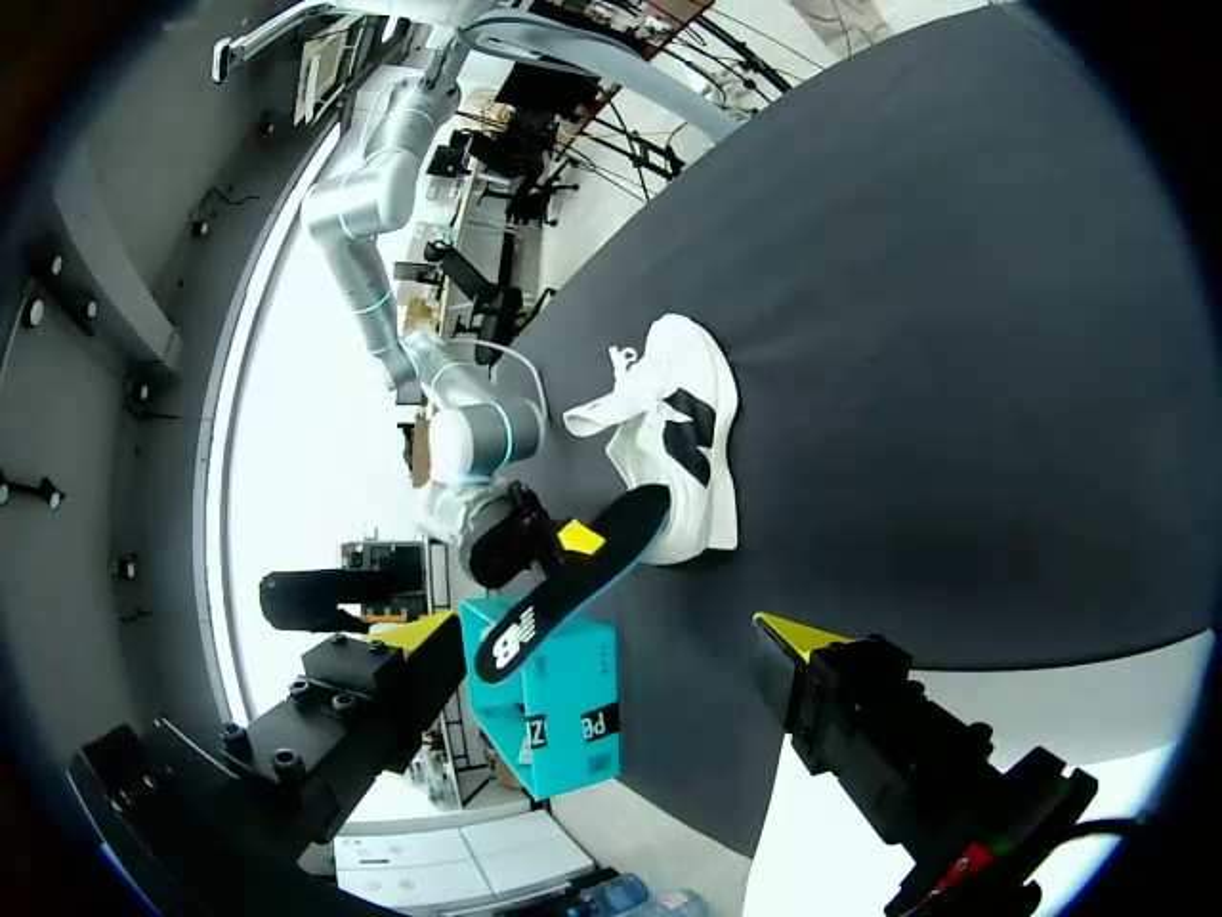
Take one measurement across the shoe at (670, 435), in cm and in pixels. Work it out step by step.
True size ≈ 26.2 cm
Opposite edges: (620, 347), (735, 547)
Apparent size = √((735 − 620)² + (547 − 347)²) = 231 px
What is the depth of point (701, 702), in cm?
42.8
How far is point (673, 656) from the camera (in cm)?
48.0
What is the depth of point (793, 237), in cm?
35.3
